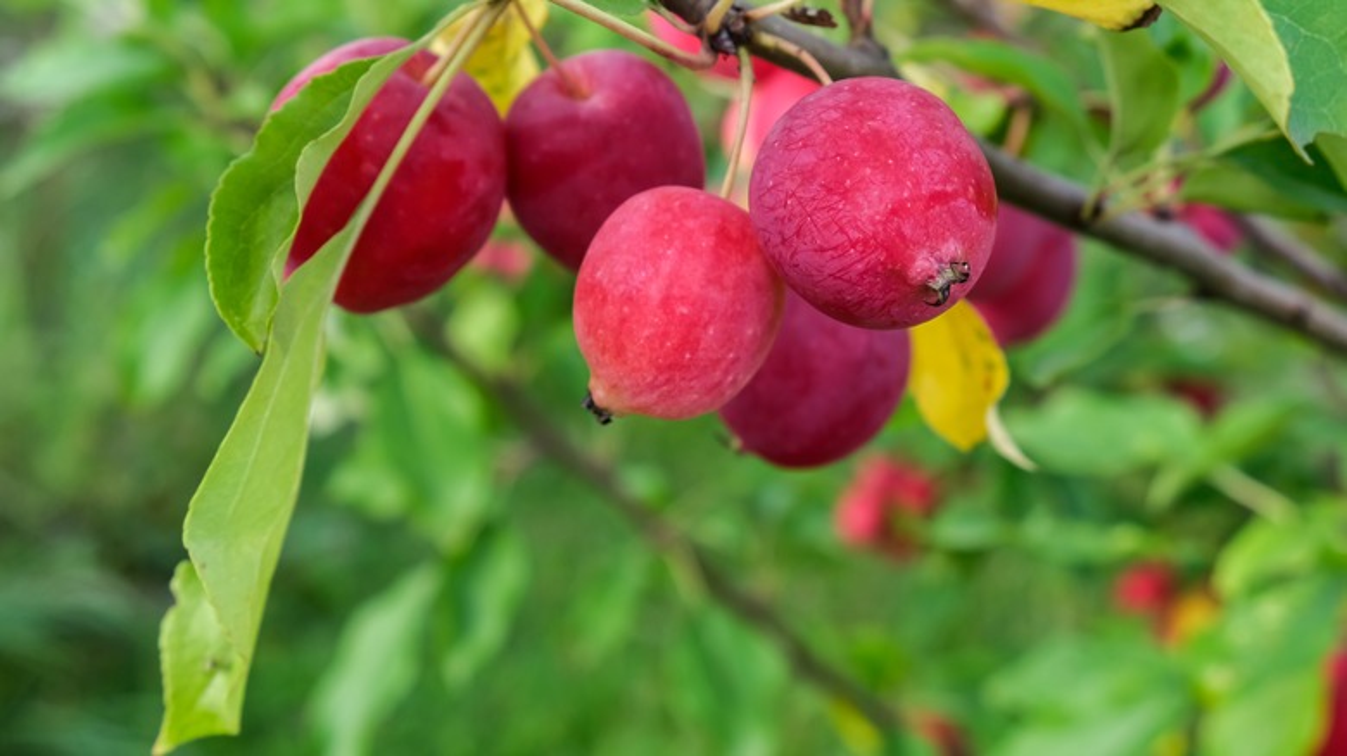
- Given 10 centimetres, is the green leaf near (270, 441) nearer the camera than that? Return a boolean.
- False
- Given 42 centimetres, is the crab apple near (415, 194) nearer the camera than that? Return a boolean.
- True
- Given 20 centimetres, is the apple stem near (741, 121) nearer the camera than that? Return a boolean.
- False
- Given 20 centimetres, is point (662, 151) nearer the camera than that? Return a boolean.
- False
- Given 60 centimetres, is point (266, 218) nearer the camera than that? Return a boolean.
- True
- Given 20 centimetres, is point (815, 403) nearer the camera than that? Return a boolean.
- False
